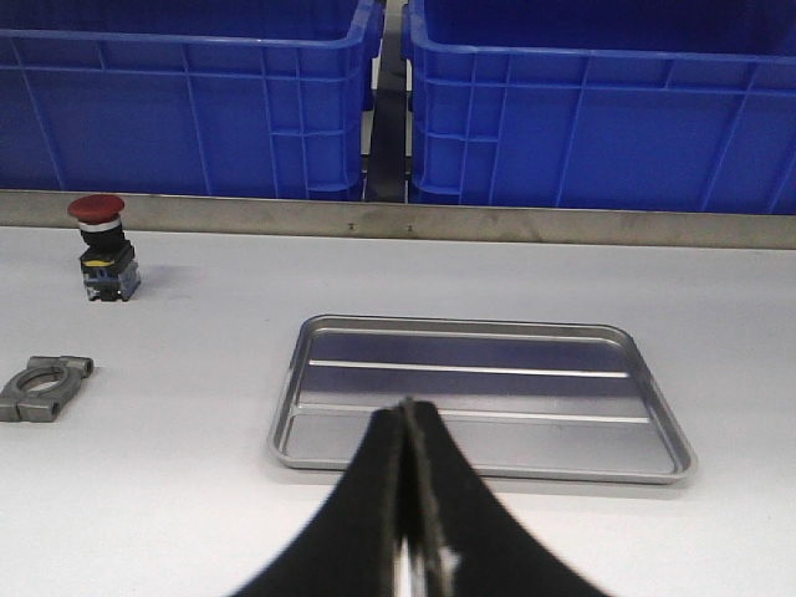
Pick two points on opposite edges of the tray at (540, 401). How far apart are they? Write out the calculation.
True span: about 23.8 cm
Opposite edges: (285, 390), (667, 406)
Apparent span = sqrt((667 - 285)^2 + (406 - 390)^2) = 382 px
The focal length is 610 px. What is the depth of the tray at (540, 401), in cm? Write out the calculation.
Distance from the camera = focal length * true span / apparent span = 610 * 23.8 / 382 = 38.0 cm
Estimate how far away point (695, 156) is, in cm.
54.7
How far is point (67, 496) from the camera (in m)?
0.317
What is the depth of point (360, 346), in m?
0.436
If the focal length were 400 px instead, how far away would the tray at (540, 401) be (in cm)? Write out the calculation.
Distance from the camera = focal length * true span / apparent span = 400 * 23.8 / 382 = 24.9 cm
